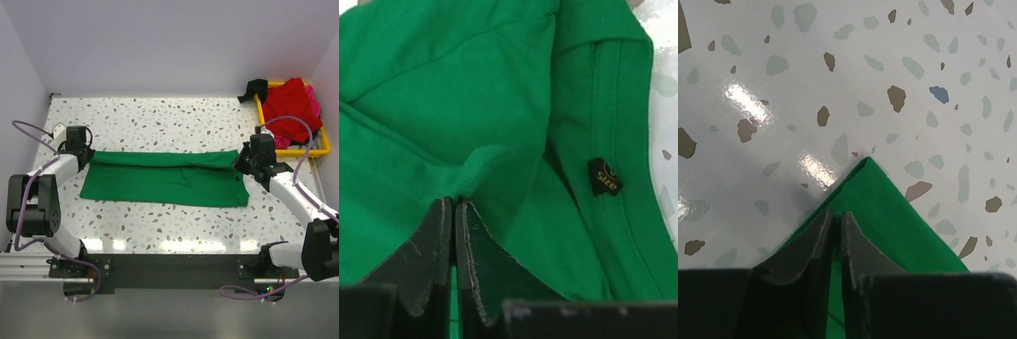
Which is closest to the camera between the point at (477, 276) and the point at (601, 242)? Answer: The point at (477, 276)
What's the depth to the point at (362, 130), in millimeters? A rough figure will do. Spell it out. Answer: Two hundred fifty millimetres
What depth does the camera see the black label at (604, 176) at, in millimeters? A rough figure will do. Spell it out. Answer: Two hundred twenty-four millimetres
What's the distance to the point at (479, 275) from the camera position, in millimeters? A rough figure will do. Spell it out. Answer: Eighty-five millimetres
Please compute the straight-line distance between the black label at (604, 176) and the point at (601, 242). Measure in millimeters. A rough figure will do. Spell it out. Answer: Thirty-three millimetres
